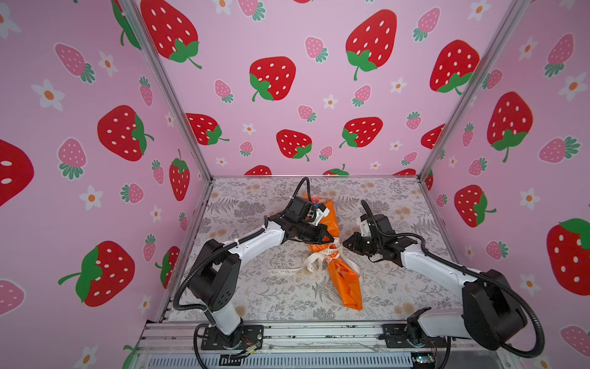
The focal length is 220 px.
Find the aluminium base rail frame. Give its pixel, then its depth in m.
(163, 345), 0.743 m
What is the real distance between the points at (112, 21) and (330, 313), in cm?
115.9
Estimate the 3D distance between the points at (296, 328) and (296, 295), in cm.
10.8
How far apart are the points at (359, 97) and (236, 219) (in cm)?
77.4
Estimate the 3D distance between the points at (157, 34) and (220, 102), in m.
0.28
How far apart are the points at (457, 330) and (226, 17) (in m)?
1.11
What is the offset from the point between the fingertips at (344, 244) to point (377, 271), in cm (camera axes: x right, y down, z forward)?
13.9, 11.6, 2.8
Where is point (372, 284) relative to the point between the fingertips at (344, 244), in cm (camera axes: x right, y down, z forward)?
10.7, 15.6, -0.9
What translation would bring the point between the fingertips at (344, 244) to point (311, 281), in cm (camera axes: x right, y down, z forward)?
-13.0, 14.6, -0.2
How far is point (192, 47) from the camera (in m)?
0.80
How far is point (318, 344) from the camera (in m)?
0.74
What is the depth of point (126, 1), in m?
0.68
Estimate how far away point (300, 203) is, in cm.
71.2
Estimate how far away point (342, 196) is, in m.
1.16
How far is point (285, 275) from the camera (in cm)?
88.9
